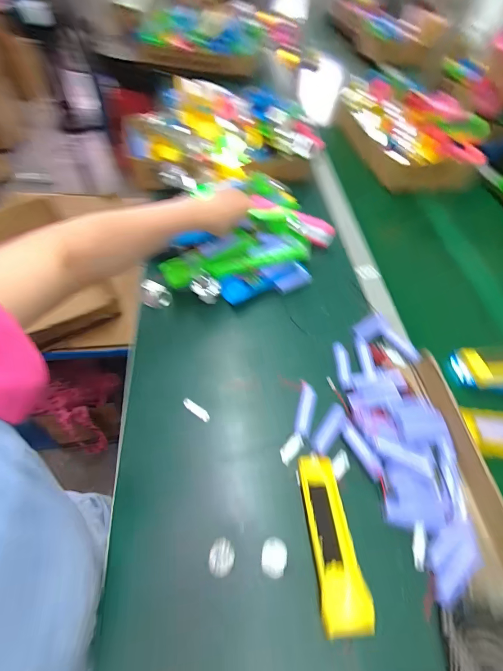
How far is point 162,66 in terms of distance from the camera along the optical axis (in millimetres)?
1398

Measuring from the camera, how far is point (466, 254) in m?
0.870

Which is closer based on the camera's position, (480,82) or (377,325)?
(377,325)

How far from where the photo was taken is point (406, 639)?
0.326m

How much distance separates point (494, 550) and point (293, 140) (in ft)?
2.583

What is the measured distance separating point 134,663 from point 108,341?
0.551 metres

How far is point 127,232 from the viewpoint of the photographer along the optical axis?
0.433 m

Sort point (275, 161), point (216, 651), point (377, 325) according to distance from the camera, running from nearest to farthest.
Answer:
point (216, 651) < point (377, 325) < point (275, 161)

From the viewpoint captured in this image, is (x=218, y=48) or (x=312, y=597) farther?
(x=218, y=48)

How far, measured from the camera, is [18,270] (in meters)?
0.335

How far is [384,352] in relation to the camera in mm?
509

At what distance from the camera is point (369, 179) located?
0.861 m

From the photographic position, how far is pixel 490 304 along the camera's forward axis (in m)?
0.860

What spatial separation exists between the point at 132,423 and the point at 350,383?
1.029 feet

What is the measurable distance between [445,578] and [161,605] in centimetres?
30.4

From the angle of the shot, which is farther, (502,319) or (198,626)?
(502,319)

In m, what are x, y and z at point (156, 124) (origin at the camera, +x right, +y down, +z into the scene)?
(-0.200, -0.443, 0.714)

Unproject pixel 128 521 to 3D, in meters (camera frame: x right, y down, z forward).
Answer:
(-0.149, 0.225, 0.396)

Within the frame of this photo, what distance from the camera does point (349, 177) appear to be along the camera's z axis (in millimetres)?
861

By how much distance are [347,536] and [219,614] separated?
0.166 m

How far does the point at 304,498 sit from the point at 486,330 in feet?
2.478

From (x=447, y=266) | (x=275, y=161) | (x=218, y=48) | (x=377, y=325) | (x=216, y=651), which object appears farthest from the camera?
(x=218, y=48)

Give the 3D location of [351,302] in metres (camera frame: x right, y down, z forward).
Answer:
(0.169, -0.056, 0.575)
